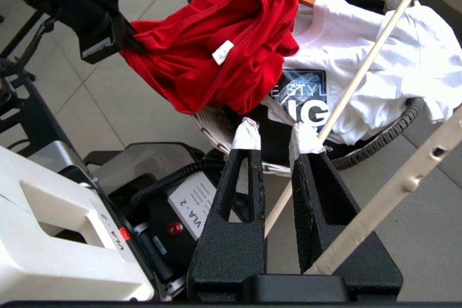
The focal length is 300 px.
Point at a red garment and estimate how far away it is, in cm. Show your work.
Position in the image: (241, 11)
Edge pixels: (143, 44), (297, 44)
Span in the image = 297 - 143 = 154 px
Actual span ≈ 21.8 cm
Depth = focal length * actual span / span in the image = 300 * 21.8 / 154 = 42.5 cm
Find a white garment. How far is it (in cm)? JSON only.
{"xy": [417, 69], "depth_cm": 35.4}
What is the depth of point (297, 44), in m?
0.46
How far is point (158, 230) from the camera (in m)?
0.60
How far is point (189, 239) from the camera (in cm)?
56.3
